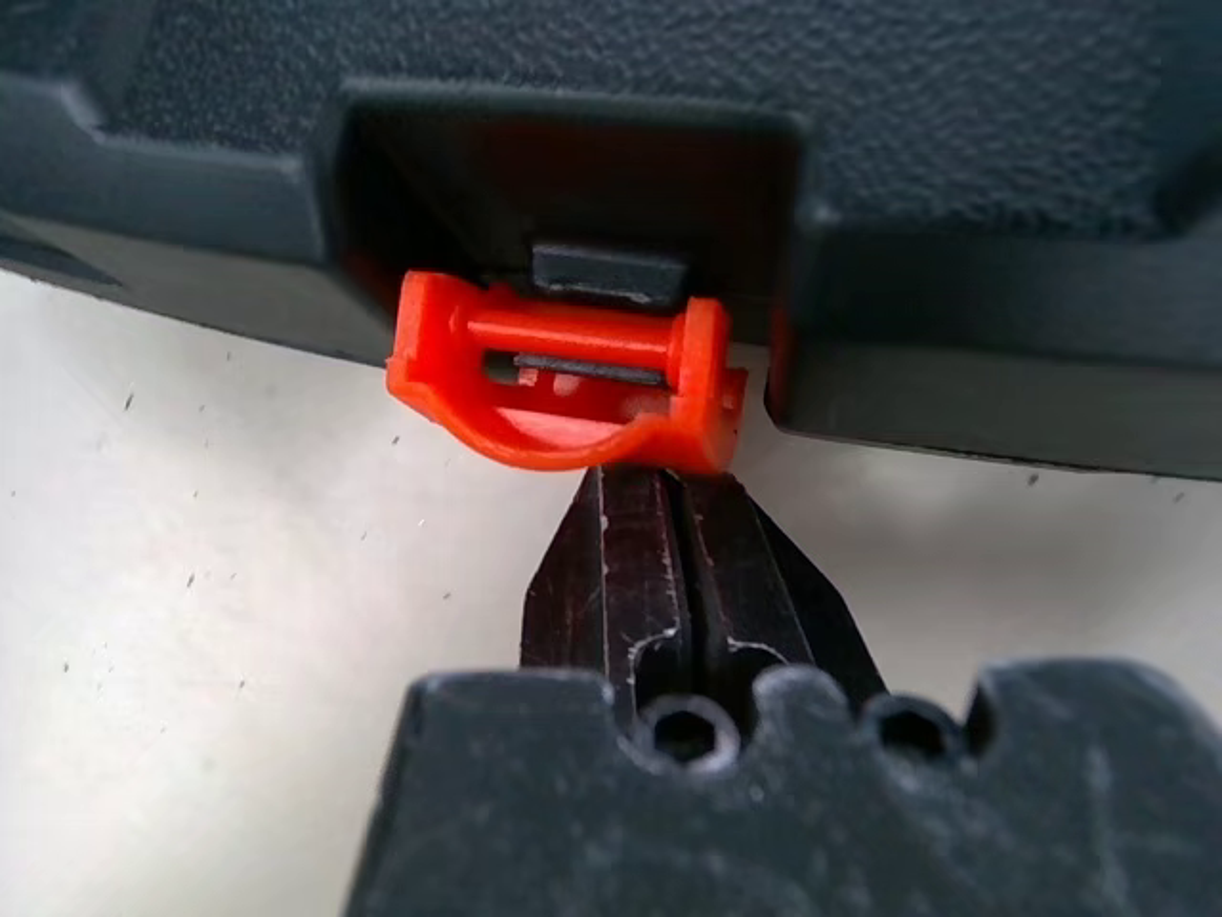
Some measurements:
The orange latch — how wide is it in reality?
approximately 0.6 in
How far does the camera sit from the orange latch?
approximately 2.9 in
